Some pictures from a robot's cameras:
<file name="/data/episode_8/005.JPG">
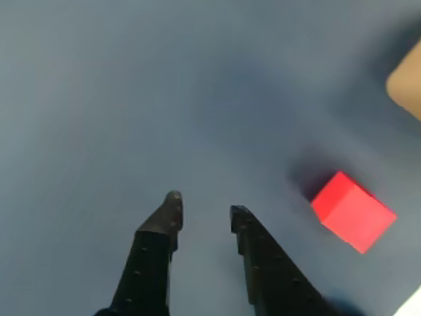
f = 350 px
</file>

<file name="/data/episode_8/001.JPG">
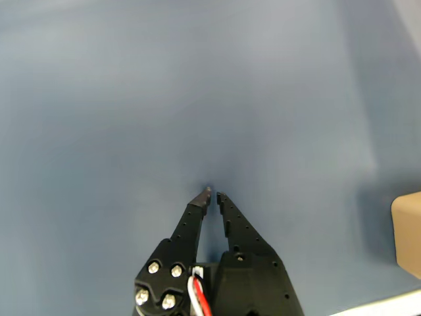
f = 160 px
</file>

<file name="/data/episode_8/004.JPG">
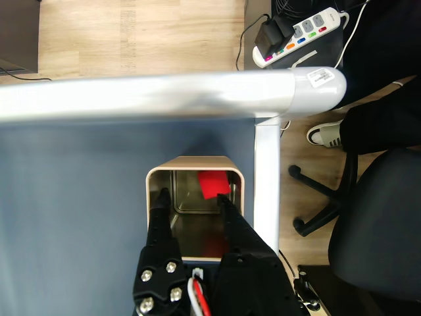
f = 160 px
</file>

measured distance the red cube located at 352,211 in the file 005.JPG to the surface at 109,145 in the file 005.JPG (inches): 6.5
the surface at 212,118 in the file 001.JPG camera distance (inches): 6.3
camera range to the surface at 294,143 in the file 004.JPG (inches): 36.4
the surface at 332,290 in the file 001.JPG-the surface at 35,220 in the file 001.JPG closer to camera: surface at 332,290 in the file 001.JPG
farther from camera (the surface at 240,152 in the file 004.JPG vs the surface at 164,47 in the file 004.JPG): surface at 164,47 in the file 004.JPG
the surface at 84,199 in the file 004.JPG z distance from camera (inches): 9.3
